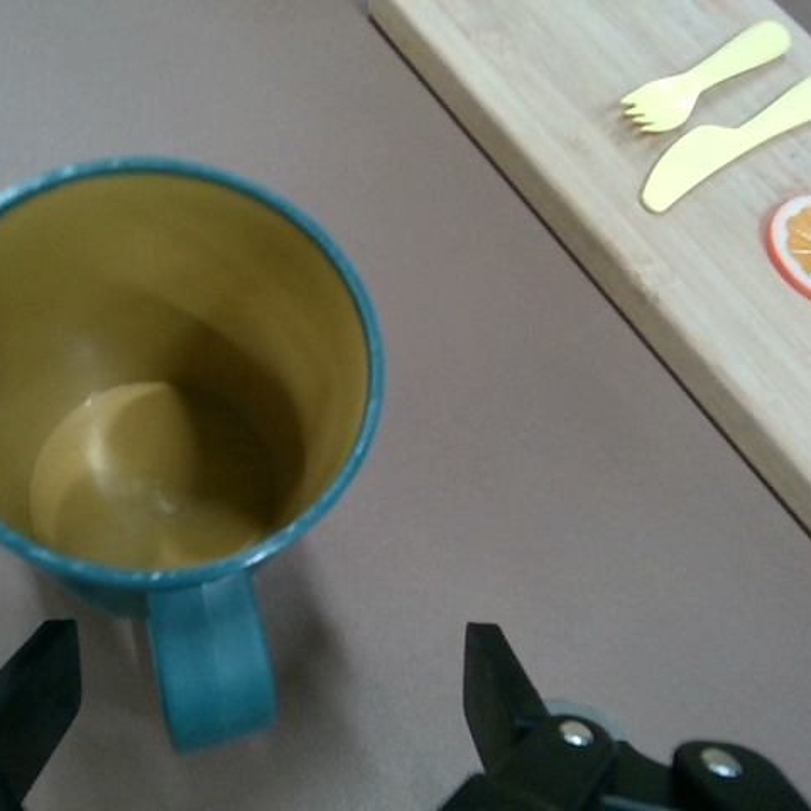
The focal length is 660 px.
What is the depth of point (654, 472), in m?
0.243
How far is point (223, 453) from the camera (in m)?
0.205
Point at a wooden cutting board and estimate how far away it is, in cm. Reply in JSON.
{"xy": [534, 75], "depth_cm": 29.8}
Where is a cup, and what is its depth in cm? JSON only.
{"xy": [141, 347], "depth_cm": 18.2}
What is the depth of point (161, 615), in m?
0.107
